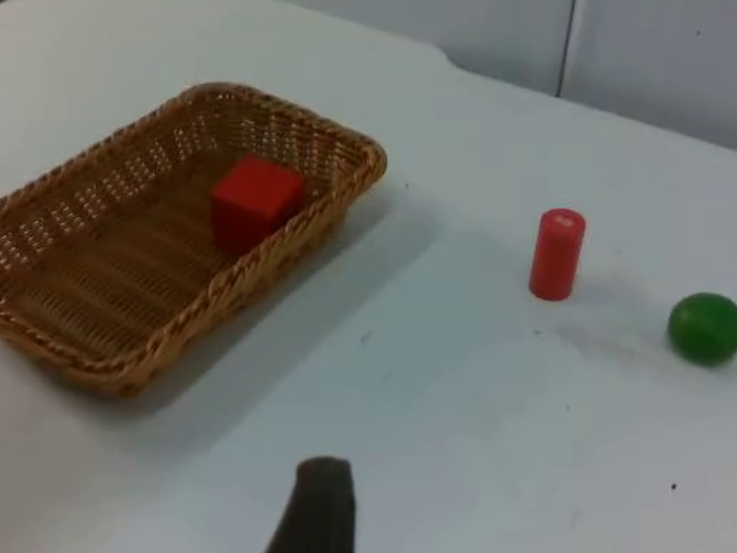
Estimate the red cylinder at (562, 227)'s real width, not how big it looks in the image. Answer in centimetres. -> 2.7 cm
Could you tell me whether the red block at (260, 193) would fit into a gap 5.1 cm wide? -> No
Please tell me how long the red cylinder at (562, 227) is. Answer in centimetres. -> It's about 6.5 cm long.
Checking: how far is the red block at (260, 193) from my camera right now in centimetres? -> Its depth is about 60.3 cm.
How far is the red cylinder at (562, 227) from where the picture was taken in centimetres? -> Its depth is about 56.7 cm.
